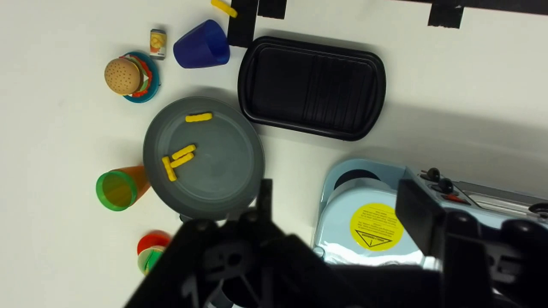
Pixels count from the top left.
Operator: Which lies at the greater depth: the black ribbed tray or the red switch?
Robot: Probably the black ribbed tray.
Operator: how wide the black ribbed tray is?
Robot: Looks like 6.1 inches.
Operator: Length of the black ribbed tray (longest side)?
Robot: Estimated 10.3 inches.
Operator: depth from camera for the dark round plate
Robot: 25.3 inches or so.
Operator: Distance of the red switch at (455, 198) relative to the dark round plate at (222, 162)?
Robot: Roughly 16.4 inches.
